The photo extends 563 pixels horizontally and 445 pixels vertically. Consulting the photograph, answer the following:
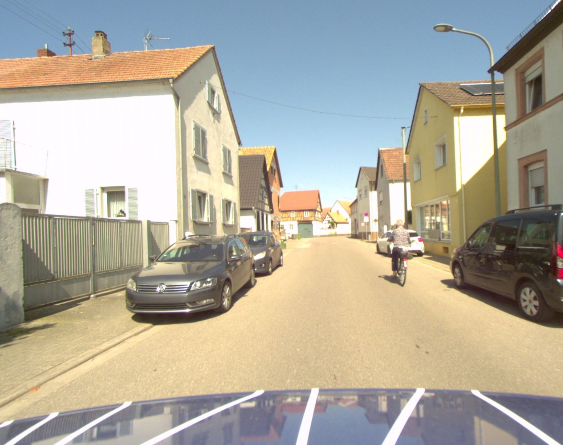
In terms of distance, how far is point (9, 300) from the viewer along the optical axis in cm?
550

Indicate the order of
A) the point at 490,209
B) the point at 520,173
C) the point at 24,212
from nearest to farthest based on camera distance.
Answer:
the point at 520,173
the point at 24,212
the point at 490,209

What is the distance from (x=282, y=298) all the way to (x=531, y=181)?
318 inches

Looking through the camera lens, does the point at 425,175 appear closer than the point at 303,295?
No

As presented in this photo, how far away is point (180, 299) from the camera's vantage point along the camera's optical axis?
17.7 feet

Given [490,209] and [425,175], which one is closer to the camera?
[490,209]

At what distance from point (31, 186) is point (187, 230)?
5406mm

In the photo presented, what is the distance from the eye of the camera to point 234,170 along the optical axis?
57.7 ft

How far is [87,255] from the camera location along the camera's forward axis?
7.68m

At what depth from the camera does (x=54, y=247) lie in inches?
270

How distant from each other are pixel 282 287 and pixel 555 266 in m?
6.63

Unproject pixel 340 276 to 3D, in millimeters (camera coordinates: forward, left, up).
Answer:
(10825, -2173, -1893)

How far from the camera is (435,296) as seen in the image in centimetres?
714

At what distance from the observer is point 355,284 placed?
9.03 meters

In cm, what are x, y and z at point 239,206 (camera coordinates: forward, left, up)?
(1806, 220, 90)

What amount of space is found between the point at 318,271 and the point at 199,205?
5835mm

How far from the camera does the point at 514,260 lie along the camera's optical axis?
4801 millimetres

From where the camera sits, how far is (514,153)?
8986 mm

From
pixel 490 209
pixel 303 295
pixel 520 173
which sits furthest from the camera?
pixel 490 209

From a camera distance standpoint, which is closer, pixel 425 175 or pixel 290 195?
pixel 425 175

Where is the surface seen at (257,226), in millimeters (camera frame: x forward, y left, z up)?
(23089, 1515, -351)

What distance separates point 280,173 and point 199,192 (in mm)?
24366

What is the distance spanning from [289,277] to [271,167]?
22.4 meters
